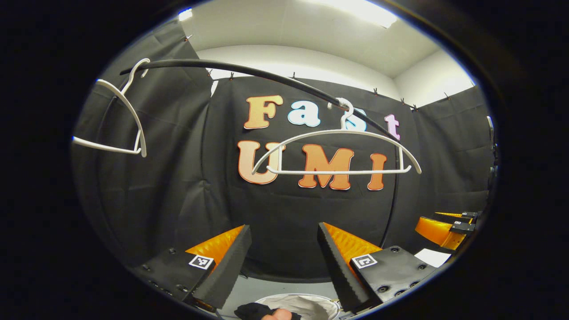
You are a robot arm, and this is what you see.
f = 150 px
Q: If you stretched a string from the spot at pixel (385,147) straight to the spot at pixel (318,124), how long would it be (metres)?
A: About 0.529 m.
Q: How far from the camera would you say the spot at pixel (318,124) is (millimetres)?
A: About 944 mm.
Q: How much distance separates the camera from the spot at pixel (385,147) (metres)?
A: About 0.833 m.
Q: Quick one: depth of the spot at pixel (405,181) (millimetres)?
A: About 709 mm.
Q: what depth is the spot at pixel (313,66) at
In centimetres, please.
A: About 113.2 cm.
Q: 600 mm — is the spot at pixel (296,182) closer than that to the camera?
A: No.
